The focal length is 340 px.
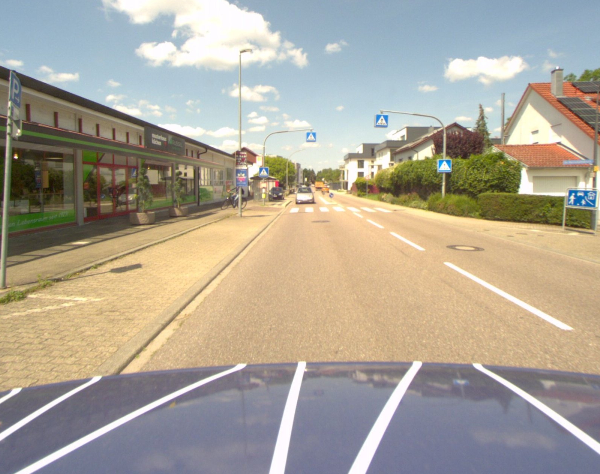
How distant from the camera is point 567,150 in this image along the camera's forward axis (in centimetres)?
1830

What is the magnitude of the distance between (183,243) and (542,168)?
17448 millimetres

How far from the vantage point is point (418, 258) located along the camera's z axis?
7785 millimetres

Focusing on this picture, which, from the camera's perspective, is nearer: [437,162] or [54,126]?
[54,126]

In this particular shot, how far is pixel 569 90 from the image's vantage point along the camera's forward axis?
20029 mm

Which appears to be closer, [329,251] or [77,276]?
[77,276]

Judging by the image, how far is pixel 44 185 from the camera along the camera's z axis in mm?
16844

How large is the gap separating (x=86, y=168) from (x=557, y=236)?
1719 centimetres

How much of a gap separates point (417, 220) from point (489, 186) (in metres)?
3.73

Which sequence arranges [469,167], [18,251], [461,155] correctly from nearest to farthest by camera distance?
[18,251] < [469,167] < [461,155]

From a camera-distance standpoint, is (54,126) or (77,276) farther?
(54,126)

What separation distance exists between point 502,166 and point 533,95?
419 inches

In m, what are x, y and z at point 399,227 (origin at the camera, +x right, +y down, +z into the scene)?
(3.90, -0.40, 13.42)

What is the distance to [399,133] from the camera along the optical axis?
2996 inches

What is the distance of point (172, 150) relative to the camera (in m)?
14.8

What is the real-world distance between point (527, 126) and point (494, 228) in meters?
13.7

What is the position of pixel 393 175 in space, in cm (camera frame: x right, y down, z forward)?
(876, -580, 3112)

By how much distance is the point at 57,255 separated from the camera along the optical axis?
7865 mm

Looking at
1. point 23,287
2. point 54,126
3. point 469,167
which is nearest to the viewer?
point 23,287

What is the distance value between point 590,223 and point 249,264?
13.2m

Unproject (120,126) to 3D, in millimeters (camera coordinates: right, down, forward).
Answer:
(-7543, -4649, 13916)

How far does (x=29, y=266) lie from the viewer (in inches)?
272

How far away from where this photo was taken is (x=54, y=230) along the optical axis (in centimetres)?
1125
